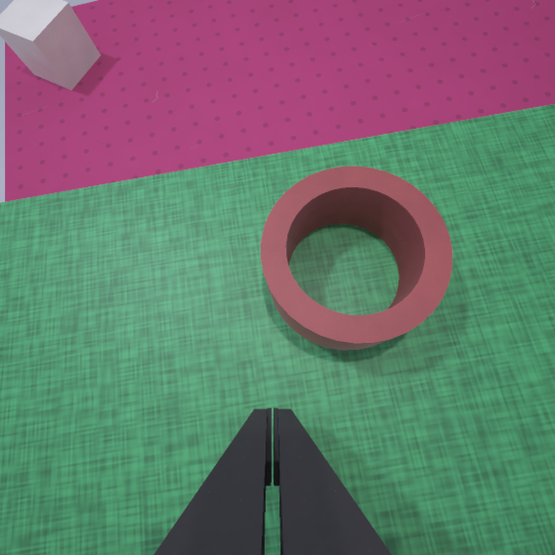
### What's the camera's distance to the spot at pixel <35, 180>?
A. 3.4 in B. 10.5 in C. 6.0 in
B

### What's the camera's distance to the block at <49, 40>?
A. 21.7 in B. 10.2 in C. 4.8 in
B

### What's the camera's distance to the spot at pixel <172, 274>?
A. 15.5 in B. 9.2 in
B

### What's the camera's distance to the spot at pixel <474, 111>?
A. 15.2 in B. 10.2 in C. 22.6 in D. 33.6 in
B

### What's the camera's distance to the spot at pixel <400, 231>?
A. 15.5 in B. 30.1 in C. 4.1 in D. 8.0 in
D

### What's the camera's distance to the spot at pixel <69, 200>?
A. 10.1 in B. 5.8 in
A

